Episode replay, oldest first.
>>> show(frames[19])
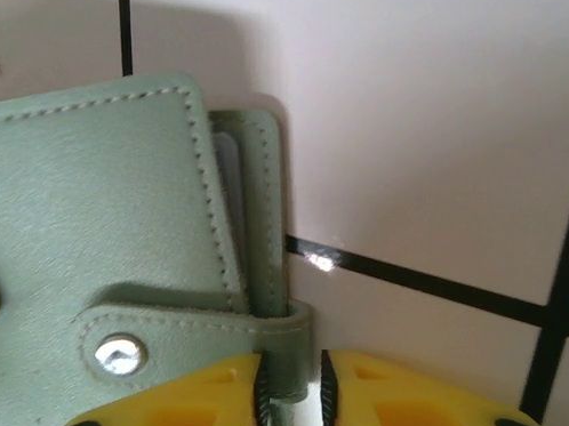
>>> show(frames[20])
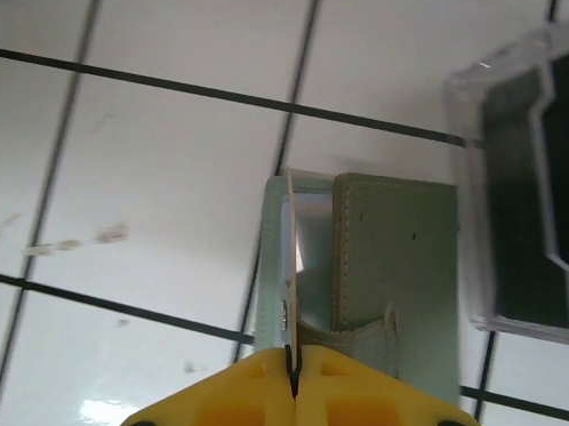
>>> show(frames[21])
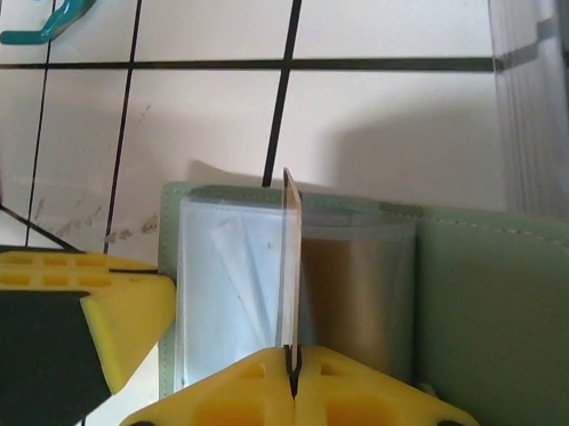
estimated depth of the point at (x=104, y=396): 14.4 cm
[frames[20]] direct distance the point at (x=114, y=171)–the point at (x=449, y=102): 14.8 cm
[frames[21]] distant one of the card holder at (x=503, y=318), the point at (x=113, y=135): the point at (x=113, y=135)
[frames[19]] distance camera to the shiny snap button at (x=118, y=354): 9.4 cm
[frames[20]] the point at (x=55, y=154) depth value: 20.2 cm
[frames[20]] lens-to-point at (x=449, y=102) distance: 18.9 cm
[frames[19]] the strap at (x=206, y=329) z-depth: 9.0 cm
